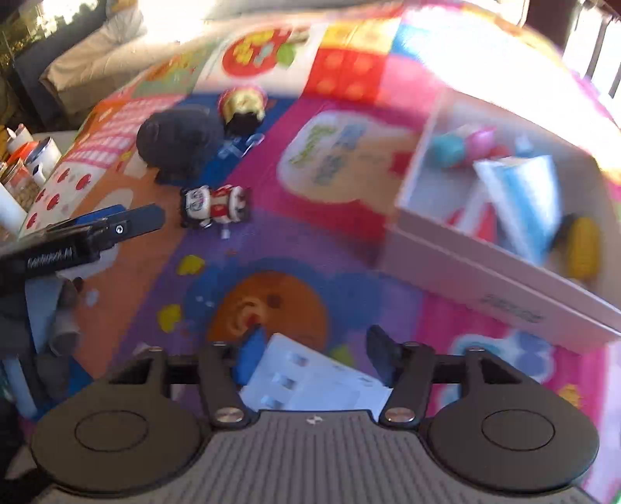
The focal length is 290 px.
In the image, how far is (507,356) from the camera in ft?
0.551

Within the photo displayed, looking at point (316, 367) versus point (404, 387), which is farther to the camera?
point (316, 367)

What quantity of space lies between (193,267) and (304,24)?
431 millimetres

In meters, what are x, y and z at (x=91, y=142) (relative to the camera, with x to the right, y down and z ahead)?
(-0.396, -0.213, 0.368)

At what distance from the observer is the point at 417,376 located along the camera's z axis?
0.237ft

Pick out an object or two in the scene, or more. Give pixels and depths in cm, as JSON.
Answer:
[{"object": "small pink-and-yellow toy", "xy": [242, 102], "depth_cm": 27.7}, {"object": "white card-like packet", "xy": [310, 384], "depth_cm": 16.6}, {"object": "play mat", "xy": [295, 248], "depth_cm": 22.3}, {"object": "open box", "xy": [500, 306], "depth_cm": 16.9}]

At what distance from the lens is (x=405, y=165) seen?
26.5cm

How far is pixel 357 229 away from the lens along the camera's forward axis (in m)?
0.229

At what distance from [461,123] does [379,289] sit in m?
0.212

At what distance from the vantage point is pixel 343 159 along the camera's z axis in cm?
27.4

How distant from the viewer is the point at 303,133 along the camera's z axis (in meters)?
0.300

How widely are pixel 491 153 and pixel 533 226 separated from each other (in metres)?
0.114

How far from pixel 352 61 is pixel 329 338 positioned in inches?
14.06

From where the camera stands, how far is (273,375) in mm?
172

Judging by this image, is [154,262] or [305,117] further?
[305,117]

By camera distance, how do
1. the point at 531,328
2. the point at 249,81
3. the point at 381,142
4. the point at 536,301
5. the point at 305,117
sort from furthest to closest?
the point at 249,81 > the point at 305,117 > the point at 381,142 > the point at 531,328 > the point at 536,301

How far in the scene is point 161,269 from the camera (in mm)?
220

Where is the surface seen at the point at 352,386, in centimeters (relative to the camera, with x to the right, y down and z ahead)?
(2.4, 7.6, 16.4)
